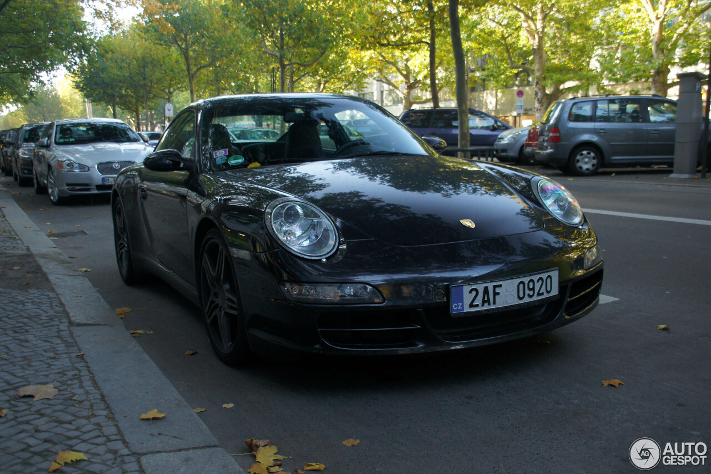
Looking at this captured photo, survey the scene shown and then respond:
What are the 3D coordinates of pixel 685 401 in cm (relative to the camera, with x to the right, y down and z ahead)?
(137, 68, 283)

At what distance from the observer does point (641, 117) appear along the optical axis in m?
15.2

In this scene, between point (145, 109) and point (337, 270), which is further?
point (145, 109)

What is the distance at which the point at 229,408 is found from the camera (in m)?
2.99

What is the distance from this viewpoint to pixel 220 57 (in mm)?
41219

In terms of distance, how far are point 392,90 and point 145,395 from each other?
5782cm

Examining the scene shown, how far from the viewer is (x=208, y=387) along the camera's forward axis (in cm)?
325

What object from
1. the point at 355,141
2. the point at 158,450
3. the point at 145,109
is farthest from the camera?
the point at 145,109

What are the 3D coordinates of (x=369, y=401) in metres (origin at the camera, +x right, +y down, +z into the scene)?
(0.06, 0.72, 3.01)

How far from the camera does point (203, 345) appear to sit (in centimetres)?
395

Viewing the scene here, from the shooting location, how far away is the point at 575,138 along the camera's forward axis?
15.3 metres

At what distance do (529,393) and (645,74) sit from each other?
2787 cm

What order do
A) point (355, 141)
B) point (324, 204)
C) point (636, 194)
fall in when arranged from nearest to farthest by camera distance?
point (324, 204) < point (355, 141) < point (636, 194)

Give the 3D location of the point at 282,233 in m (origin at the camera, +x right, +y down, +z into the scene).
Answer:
(-0.33, -0.02, 3.05)

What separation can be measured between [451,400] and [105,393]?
1.55 meters

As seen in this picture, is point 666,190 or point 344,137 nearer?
point 344,137

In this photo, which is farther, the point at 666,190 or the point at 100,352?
the point at 666,190

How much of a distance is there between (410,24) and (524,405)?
24.1 meters

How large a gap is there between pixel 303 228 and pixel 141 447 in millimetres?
1121

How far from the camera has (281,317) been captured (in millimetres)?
2969

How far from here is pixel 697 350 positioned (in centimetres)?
348

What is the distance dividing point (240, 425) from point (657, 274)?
367 centimetres

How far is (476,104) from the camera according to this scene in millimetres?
50938
